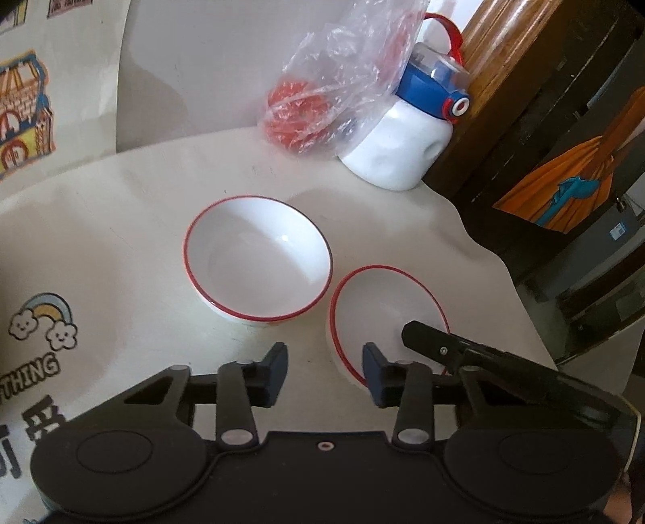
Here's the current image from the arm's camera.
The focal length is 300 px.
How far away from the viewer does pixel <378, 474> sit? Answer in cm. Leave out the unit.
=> 5.0
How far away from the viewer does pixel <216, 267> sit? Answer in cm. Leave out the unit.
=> 18.5
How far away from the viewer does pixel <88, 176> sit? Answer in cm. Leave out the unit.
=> 18.4
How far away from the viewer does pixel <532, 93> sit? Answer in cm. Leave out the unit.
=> 33.3
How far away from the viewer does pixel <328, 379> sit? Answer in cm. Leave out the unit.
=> 18.2
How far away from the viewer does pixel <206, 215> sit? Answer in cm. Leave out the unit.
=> 17.0
